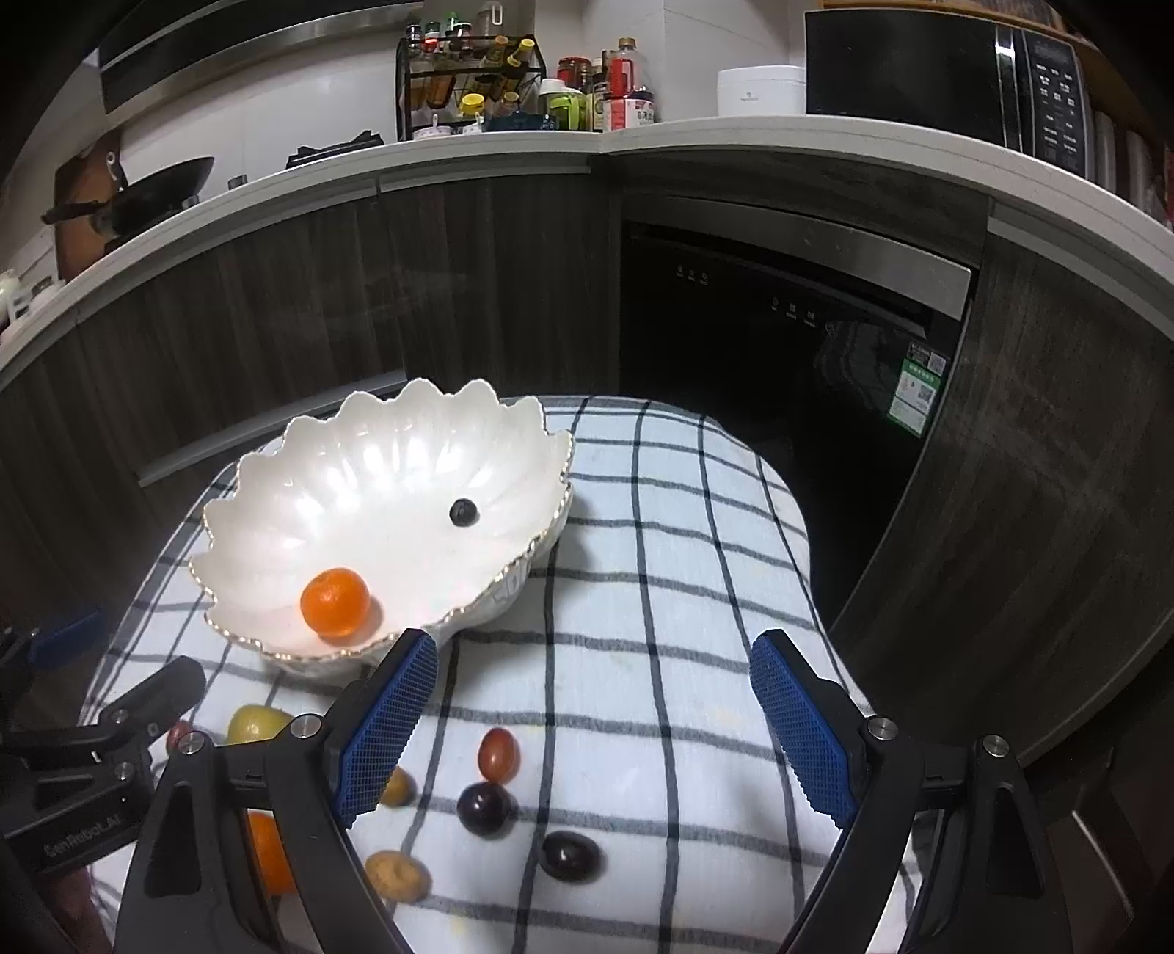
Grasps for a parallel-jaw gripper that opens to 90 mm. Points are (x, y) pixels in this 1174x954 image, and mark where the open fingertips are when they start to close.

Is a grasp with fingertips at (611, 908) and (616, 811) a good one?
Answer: No

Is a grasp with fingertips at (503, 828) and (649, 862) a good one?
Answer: No

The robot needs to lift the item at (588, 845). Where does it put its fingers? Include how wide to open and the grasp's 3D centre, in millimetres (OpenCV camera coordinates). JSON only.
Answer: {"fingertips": [[531, 887], [608, 826]], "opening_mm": 48, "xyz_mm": [-11, 157, 157]}

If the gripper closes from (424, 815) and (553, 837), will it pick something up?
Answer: No

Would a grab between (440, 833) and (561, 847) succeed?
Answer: No

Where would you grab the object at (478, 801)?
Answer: [[448, 810], [528, 810]]

